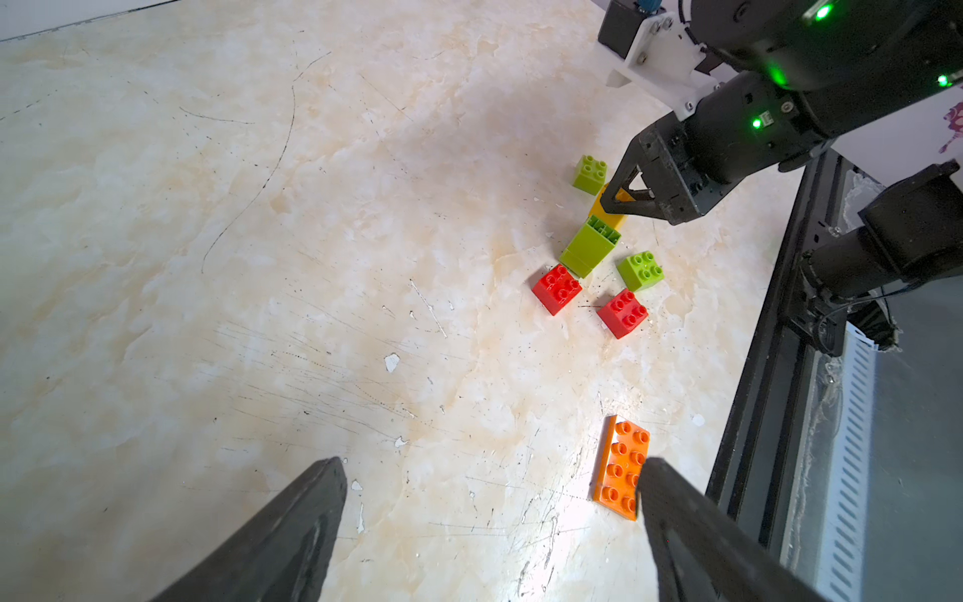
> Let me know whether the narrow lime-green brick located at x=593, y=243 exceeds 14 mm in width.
Yes.
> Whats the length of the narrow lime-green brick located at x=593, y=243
Approx. 53 mm.
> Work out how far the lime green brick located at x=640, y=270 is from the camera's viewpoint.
Approx. 337 mm.
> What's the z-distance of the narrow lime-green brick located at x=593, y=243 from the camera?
Approx. 298 mm.
